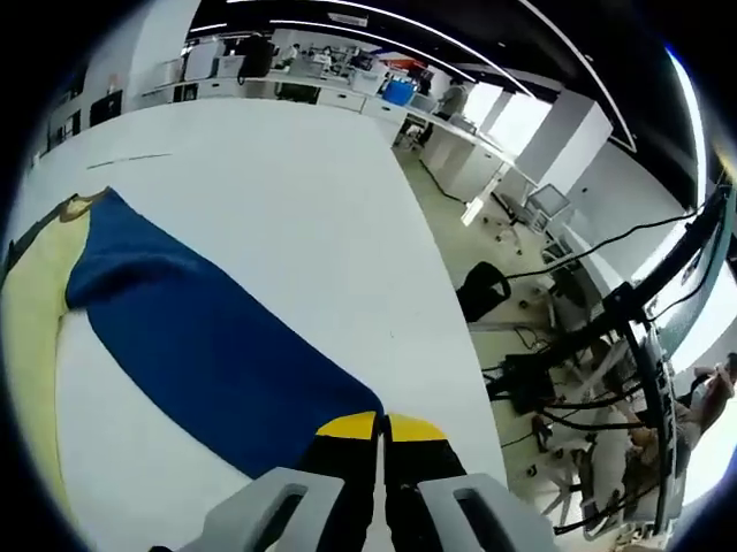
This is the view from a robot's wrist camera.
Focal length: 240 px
When you look at this photo, can you tell me which of the two, the spot at pixel (220, 253) or the spot at pixel (278, 105), is positioned farther away from the camera that took it?
Answer:
spot at pixel (278, 105)
Please tell me the depth of the spot at pixel (458, 107) as seen from the camera. (in mm)
Answer:
2992
Tell me the distance between the camera and the spot at pixel (395, 372). (in mm)
Answer:
189
Depth reading at the spot at pixel (537, 155), in mm?
Answer:
2731
which one is more distant the spot at pixel (480, 450) or the spot at pixel (364, 288)
Answer:
spot at pixel (364, 288)
